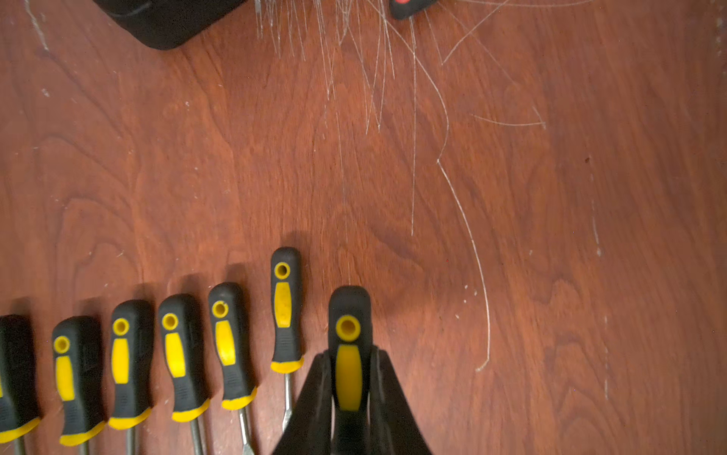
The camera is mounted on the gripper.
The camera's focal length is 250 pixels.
Guess how far the surface at <334, 367> is from the lens. Measure in cm. A rough figure will do. Leave out the unit.
Answer: 8
Q: distance between the surface at <488, 90> and the surface at <513, 375> in cm? A rough figure will do. Leave out the unit.
Answer: 15
Need depth of the surface at <137, 359> from the camera. Measure in cm. A rough figure will do. Leave out the unit.
Answer: 14
More than 7 centimeters between the camera and the surface at <142, 289>? Answer yes or no.
Answer: yes
Looking at this photo, what's the depth of the surface at <488, 90> in cm? A rough figure will do. Leave out the unit.
Answer: 15
camera to the surface at <508, 129> distance pls
Measure in cm. A rough figure will do. Leave out the unit.
Answer: 15
